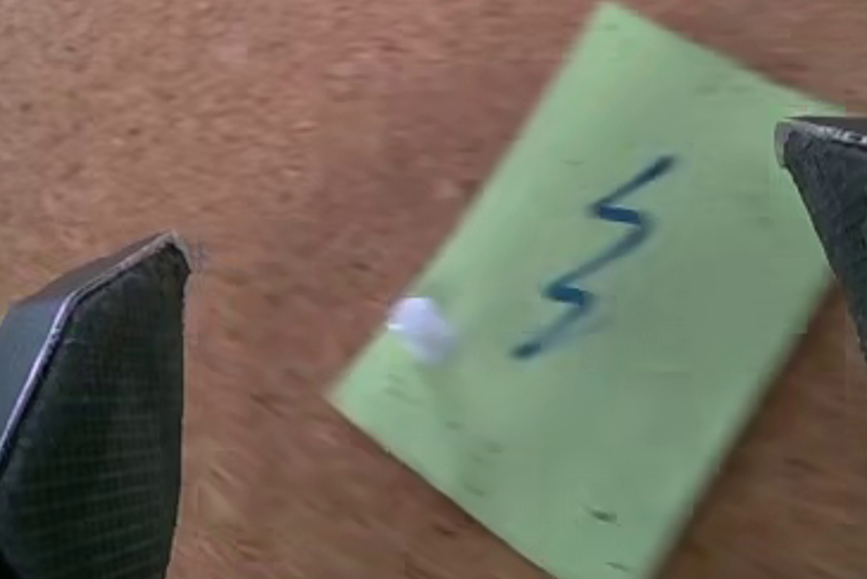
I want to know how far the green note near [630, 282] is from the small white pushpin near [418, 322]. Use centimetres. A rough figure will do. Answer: about 3 cm
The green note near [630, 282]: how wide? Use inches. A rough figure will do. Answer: about 2 in
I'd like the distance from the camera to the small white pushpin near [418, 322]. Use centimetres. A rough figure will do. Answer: about 15 cm
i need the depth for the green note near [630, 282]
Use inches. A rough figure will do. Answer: about 6 in
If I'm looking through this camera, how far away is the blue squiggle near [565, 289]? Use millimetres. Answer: about 151 mm
